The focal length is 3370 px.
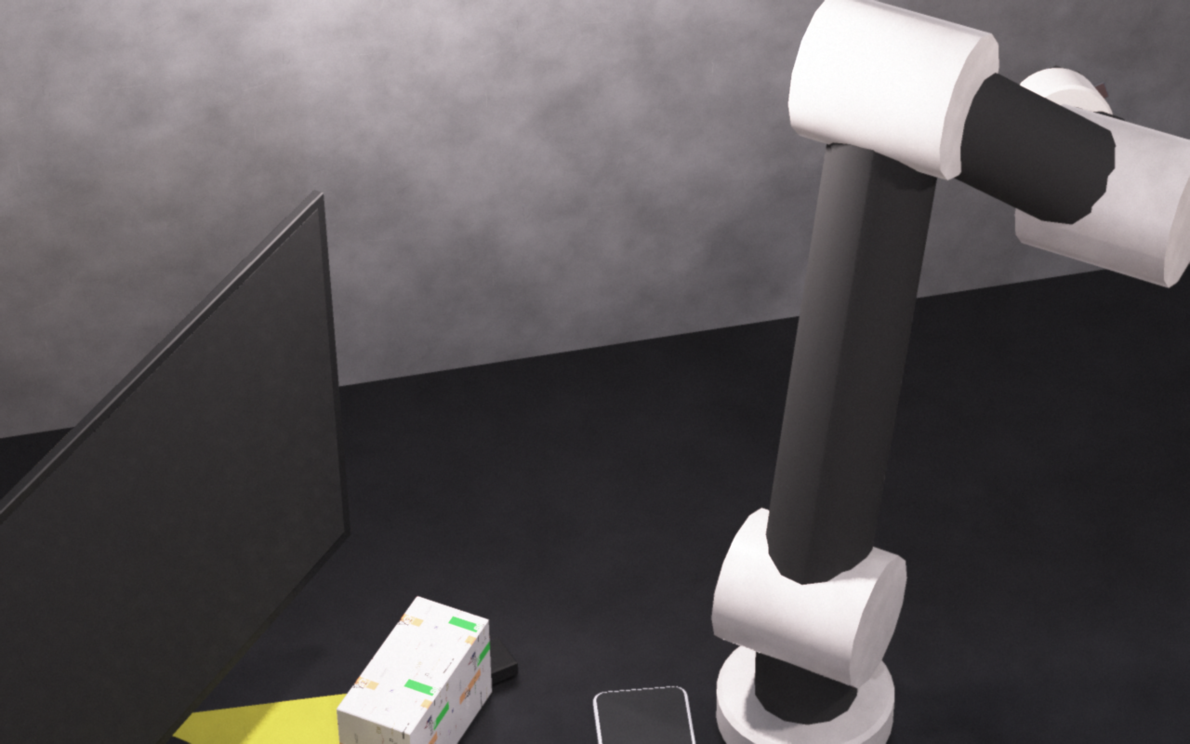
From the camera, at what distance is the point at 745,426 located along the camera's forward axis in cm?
288.2

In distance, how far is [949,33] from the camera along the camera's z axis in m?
2.304

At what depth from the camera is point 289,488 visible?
249.6 centimetres

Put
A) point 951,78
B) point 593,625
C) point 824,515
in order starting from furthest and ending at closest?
1. point 593,625
2. point 824,515
3. point 951,78

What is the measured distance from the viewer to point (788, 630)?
2.496 m

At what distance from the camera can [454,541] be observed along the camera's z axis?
277.9 centimetres

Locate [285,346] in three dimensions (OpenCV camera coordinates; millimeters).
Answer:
(-222, -18, 2418)

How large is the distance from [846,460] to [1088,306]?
62.7cm

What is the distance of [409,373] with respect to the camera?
2935mm

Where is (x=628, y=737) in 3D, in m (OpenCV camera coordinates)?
(0.026, 0.282, 2.600)

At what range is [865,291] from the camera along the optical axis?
237.6cm

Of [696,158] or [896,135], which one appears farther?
[696,158]

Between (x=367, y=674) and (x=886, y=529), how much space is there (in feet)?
1.590

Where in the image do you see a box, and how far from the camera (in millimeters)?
(421, 681), 2545 millimeters

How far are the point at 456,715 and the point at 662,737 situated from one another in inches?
6.28

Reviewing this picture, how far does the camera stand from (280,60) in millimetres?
2692

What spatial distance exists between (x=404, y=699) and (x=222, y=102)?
1.702 feet

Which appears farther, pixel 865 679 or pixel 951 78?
pixel 865 679
